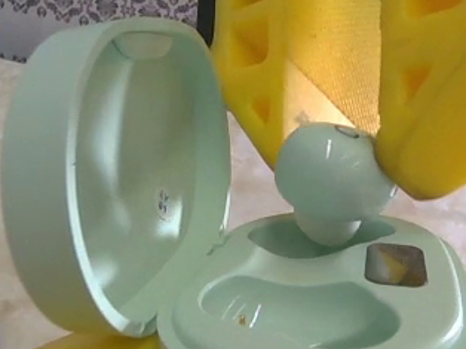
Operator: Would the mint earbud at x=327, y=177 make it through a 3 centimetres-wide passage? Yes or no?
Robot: Yes
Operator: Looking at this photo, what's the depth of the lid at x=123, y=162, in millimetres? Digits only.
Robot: 81
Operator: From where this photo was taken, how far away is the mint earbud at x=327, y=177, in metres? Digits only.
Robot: 0.086
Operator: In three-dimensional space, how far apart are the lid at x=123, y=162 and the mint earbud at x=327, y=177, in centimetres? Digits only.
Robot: 2.9
